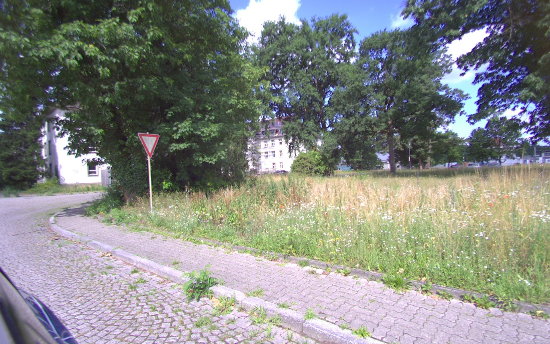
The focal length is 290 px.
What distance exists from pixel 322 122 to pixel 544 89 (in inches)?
1241

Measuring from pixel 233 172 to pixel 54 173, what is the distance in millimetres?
37580

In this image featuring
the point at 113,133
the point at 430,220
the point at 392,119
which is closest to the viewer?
the point at 430,220

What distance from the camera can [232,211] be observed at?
672cm

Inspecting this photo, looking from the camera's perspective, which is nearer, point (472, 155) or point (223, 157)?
point (223, 157)

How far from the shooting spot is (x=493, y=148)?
6396 cm

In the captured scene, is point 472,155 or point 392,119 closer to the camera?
point 392,119

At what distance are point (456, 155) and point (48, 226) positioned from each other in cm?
7879

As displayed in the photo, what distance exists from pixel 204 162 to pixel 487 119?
20.6 m

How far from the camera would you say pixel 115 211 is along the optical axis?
34.5ft

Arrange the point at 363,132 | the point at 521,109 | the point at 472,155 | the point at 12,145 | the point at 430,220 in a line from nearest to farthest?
the point at 430,220, the point at 521,109, the point at 363,132, the point at 12,145, the point at 472,155

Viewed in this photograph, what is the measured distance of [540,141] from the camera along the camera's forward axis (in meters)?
21.3

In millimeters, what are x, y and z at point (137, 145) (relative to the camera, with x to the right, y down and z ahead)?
(-5191, -958, 11091)

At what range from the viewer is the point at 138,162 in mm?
11511

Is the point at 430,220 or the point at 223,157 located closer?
the point at 430,220

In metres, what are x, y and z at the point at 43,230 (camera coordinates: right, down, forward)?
(-7.47, 1.91, 9.42)

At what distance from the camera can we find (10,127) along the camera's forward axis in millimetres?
37494

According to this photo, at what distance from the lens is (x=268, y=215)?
7.92 metres

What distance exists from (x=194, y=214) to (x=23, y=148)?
48239mm

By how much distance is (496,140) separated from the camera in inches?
2596

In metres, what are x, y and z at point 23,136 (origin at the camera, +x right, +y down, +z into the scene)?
(-32.99, -4.53, 38.08)

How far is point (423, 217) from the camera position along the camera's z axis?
4.81 meters

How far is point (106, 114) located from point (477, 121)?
24.3 metres
